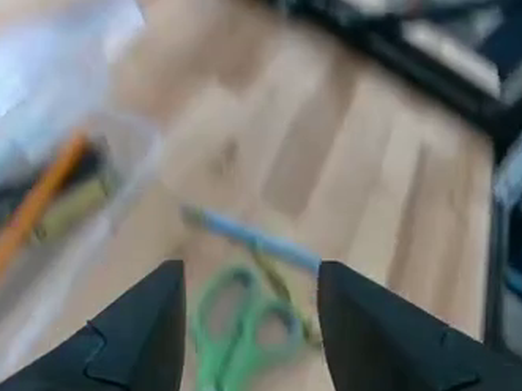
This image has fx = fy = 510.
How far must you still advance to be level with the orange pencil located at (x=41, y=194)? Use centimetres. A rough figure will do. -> 23 centimetres
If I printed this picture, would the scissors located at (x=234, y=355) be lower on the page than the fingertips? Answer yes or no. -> yes
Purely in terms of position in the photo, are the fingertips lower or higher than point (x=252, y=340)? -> higher
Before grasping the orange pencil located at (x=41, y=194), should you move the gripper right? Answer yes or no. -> no
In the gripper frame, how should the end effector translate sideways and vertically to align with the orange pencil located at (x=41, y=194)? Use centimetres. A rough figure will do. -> left: 12 centimetres / down: 6 centimetres
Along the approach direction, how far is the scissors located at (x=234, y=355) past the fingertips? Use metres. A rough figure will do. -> 0.18 metres
